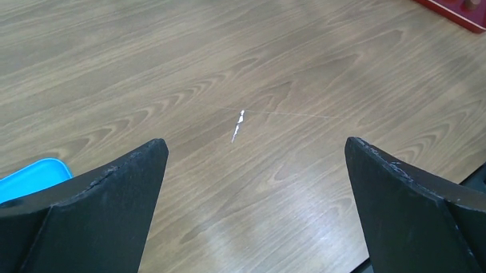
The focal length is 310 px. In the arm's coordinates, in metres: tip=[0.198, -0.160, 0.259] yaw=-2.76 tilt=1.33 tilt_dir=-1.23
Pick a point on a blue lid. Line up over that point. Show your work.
Blue lid: pixel (45, 173)
Where the gripper would land: (222, 212)
Error right in the image ≈ -0.206 m
Error up in the image ≈ 0.037 m
Image right, in the arm's axes = (cos(yaw), sin(yaw)) = (cos(-2.76), sin(-2.76)) = (-0.928, -0.372)
Image up, in the arm's axes = (-sin(yaw), cos(yaw)) = (0.372, -0.928)
Move = error right × image right + error up × image up = -0.206 × (-0.928, -0.372) + 0.037 × (0.372, -0.928) = (0.205, 0.042) m
Target = tip + move = (0.198, -0.160) + (0.205, 0.042) = (0.403, -0.118) m
Length of the move = √(0.205² + 0.042²) = 0.209 m
Lined up already (within 0.02 m)? 0.209 ≥ 0.02, so no
